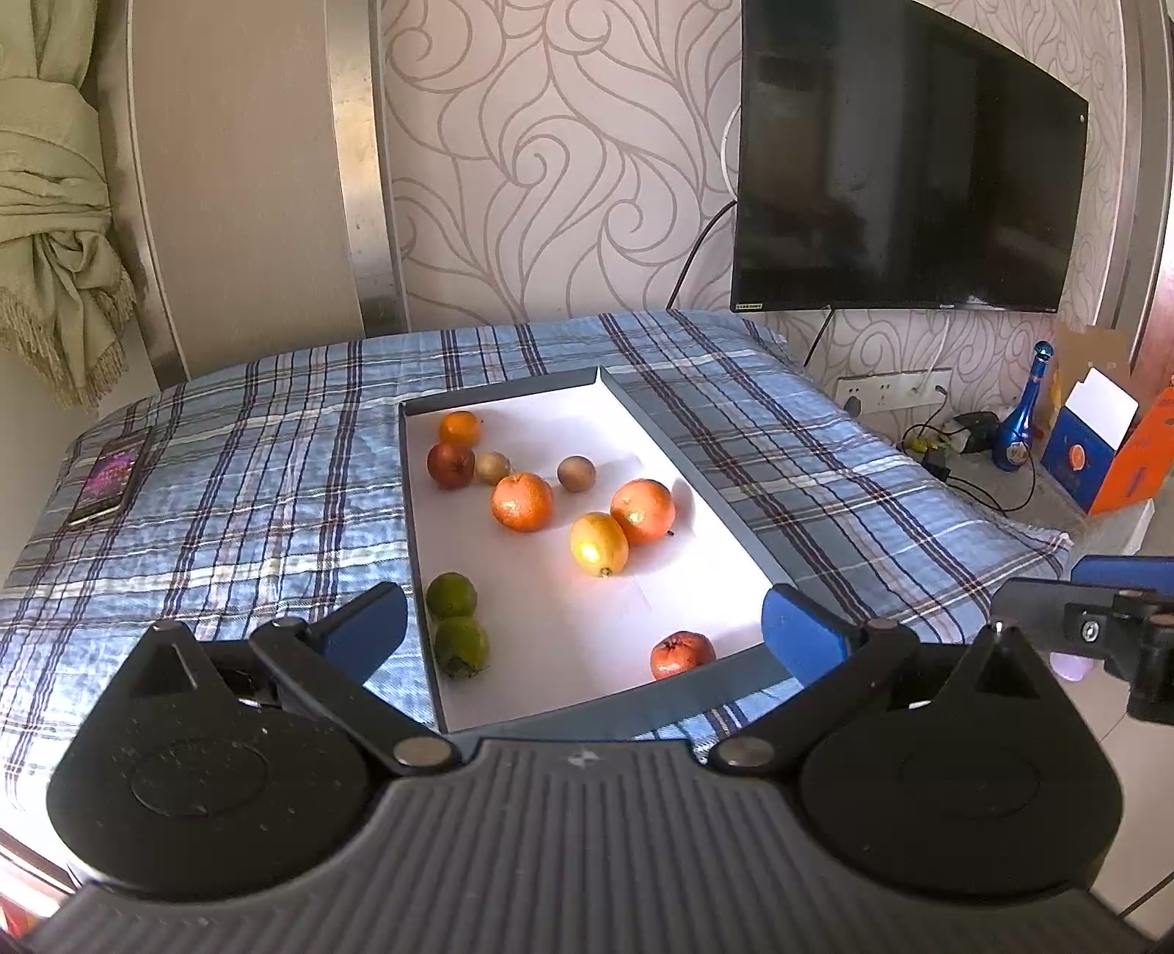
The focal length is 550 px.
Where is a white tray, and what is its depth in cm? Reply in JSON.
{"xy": [572, 637], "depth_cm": 28.2}
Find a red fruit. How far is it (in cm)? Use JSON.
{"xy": [682, 650], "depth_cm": 23.4}
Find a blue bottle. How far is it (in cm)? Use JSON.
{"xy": [1012, 439], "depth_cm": 98.9}
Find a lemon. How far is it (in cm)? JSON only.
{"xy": [458, 643], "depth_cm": 25.4}
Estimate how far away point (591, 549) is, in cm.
30.4
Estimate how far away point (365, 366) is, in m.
0.571
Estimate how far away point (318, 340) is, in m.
0.674
